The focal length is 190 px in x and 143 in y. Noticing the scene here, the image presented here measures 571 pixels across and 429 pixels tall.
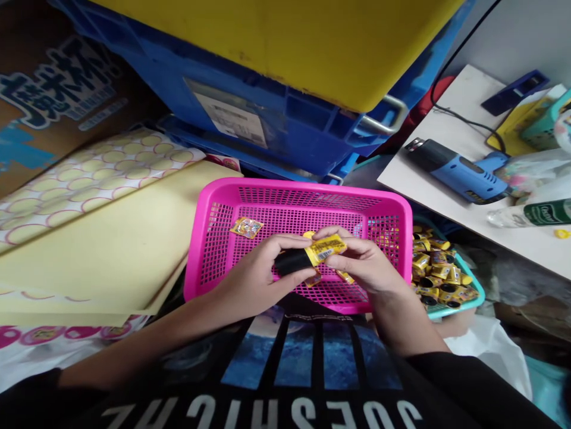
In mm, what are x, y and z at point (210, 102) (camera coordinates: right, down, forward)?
(-110, -219, 290)

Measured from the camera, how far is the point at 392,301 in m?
0.220

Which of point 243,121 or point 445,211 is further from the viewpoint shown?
point 445,211

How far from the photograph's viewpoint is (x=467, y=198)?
15.81 inches

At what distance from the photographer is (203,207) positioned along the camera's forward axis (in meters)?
0.280

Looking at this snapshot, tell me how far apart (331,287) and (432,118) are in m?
0.614

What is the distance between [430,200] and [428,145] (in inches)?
6.39

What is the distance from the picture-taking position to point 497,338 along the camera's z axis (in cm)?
51.9

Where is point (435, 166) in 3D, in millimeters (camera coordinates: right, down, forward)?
(335, -142, 395)

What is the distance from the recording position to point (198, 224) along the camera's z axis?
0.916ft

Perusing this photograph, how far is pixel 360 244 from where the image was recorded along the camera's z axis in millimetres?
216

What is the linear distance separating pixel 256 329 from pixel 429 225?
63.5 centimetres

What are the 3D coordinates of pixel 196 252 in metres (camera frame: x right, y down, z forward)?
(-0.127, 0.072, 0.275)

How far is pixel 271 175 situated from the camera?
0.414 m

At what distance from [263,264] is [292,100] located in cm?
21.6

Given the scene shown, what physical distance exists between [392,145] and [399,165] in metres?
0.308

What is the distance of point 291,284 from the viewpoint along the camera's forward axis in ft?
0.618

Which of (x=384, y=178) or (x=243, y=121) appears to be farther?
(x=384, y=178)

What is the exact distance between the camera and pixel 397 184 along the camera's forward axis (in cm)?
41.6

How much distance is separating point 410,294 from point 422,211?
1.609ft
